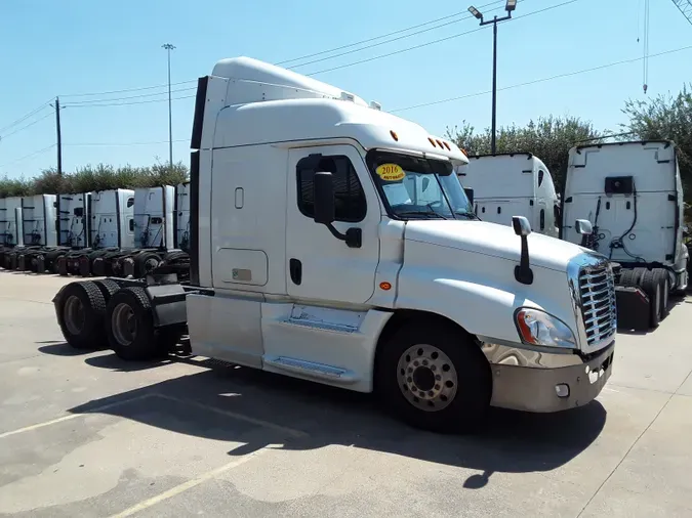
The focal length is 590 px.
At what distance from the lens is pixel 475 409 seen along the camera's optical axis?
16.5 ft

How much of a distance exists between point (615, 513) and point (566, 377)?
1.19m

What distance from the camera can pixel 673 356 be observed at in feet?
28.2

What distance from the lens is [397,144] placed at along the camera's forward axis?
19.0 feet

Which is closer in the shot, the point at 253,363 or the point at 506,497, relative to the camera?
the point at 506,497

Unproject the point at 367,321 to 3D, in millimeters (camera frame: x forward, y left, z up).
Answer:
(5551, -201, -589)

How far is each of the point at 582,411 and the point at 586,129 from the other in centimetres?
2822

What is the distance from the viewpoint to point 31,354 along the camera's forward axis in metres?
8.73

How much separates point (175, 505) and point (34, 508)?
0.93 meters

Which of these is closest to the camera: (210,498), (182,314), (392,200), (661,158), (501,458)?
(210,498)

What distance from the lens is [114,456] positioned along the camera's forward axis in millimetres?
4801

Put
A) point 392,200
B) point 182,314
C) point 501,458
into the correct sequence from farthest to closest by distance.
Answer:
point 182,314 > point 392,200 > point 501,458

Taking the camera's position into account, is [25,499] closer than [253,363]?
Yes

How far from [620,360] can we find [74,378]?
726 centimetres

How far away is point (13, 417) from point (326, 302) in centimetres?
329

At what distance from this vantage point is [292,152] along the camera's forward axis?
6.20 m

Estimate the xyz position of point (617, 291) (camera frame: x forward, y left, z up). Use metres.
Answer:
(10.95, -5.01, -0.60)

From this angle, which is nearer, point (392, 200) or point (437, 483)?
point (437, 483)

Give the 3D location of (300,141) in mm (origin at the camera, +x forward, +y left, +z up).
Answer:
(6051, 460, 1196)

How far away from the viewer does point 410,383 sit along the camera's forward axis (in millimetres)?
5328

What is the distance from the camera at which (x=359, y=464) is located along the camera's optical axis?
4645 mm

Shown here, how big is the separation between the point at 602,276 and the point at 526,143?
27.1 metres

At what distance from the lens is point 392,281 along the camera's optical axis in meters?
5.46
